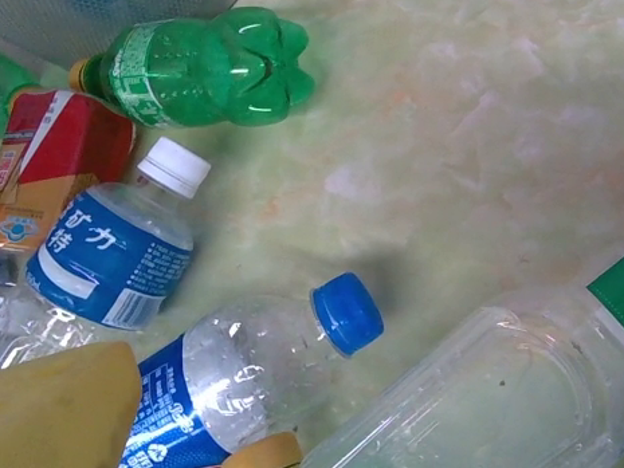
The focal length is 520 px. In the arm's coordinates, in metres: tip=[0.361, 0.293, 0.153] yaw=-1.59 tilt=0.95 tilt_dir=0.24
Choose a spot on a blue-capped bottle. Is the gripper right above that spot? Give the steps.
Blue-capped bottle: pixel (243, 373)
Going straight down, the gripper lands at: (486, 385)
Error right in the image ≈ -0.093 m
Error up in the image ≈ 0.007 m
Image right, in the arm's axes = (cos(yaw), sin(yaw)) = (cos(-1.59), sin(-1.59)) = (-0.019, -1.000)
Image up, in the arm's axes = (-sin(yaw), cos(yaw)) = (1.000, -0.019)
Move = error right × image right + error up × image up = -0.093 × (-0.019, -1.000) + 0.007 × (1.000, -0.019) = (0.009, 0.093) m
Goal = tip + move = (0.361, 0.293) + (0.009, 0.093) = (0.370, 0.386) m
Length of the move = √(0.009² + 0.093²) = 0.093 m
Lined up (within 0.02 m)? 0.093 ≥ 0.02, so no
